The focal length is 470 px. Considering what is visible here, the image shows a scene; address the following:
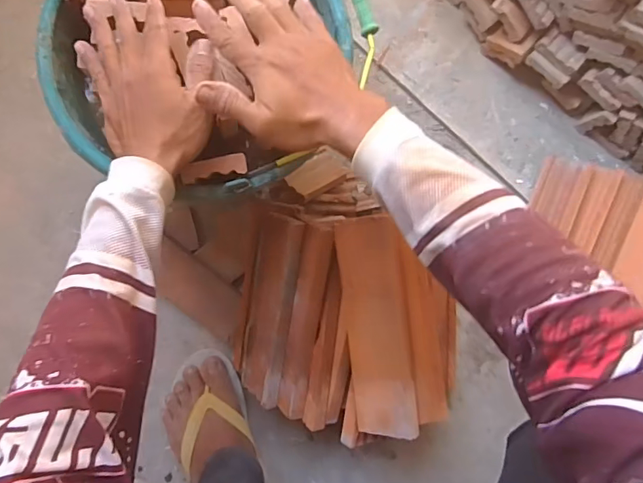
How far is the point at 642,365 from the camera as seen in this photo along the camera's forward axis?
0.284 meters

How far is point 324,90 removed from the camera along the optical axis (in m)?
0.371

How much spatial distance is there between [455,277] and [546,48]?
48.7 cm

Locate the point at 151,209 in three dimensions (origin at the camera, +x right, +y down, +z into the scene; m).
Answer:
(-0.135, -0.025, 0.362)

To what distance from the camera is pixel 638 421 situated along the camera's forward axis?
10.56 inches

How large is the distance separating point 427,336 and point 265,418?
10.68 inches

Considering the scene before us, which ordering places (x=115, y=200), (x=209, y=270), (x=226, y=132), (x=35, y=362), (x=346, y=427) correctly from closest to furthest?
(x=35, y=362) → (x=115, y=200) → (x=226, y=132) → (x=346, y=427) → (x=209, y=270)

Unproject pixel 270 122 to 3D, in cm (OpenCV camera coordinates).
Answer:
(-4.2, -9.4, 37.2)

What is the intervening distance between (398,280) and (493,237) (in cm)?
17.8

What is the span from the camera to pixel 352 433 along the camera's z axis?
540 mm

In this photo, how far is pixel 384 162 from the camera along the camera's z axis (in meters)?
0.355

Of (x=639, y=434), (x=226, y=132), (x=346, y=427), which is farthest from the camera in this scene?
(x=346, y=427)

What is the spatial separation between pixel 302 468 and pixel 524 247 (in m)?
0.491

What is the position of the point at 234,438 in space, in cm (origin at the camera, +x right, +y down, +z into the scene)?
(-11.3, 25.3, 60.4)

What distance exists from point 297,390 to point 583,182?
505mm

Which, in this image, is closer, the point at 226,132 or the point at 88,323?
the point at 88,323

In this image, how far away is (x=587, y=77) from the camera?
0.693 m

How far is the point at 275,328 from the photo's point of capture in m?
0.550

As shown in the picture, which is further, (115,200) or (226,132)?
(226,132)

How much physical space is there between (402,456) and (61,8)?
2.260 feet

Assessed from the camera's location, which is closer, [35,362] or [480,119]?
[35,362]

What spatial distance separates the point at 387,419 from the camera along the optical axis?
0.508 metres

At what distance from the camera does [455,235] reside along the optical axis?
340 mm
